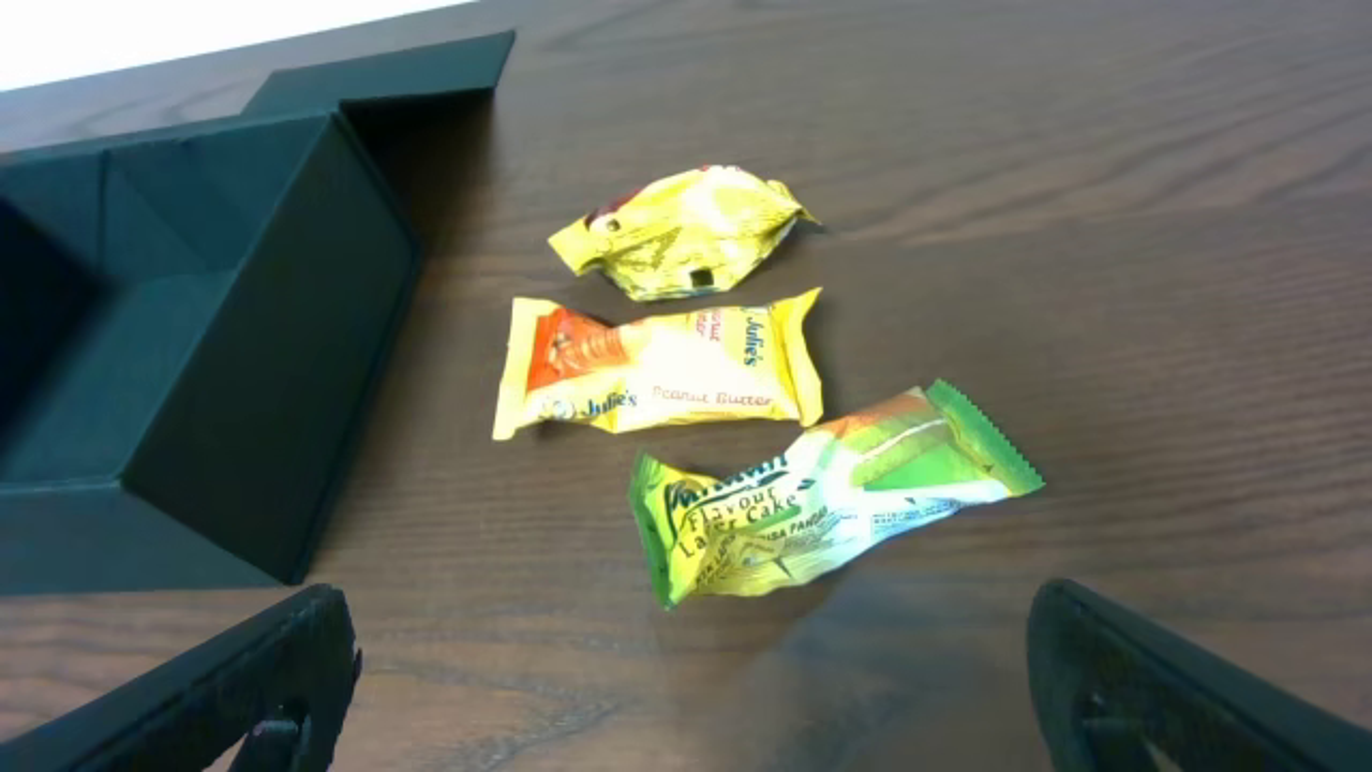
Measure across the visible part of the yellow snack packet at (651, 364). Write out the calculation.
Actual span ≈ 11.4 cm
Edges: (504, 369), (809, 360)
Apparent span = √((809 - 504)² + (369 - 360)²) = 305 px
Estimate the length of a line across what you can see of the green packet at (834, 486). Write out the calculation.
Actual span ≈ 4.3 cm
Edges: (819, 424), (852, 558)
Apparent span = √((852 - 819)² + (558 - 424)²) = 138 px
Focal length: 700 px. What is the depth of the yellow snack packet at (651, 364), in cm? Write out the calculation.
Depth = focal length · actual span / apparent span = 700 · 11.4 / 305 = 26.2 cm
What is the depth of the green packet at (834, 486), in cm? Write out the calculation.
Depth = focal length · actual span / apparent span = 700 · 4.3 / 138 = 21.8 cm
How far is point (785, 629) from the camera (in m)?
0.207
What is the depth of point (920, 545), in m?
0.216
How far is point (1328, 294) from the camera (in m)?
0.245
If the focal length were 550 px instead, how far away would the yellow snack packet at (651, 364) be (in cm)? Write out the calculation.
Depth = focal length · actual span / apparent span = 550 · 11.4 / 305 = 20.6 cm
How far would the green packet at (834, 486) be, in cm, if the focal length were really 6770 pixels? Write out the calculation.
Depth = focal length · actual span / apparent span = 6770 · 4.3 / 138 = 210.9 cm
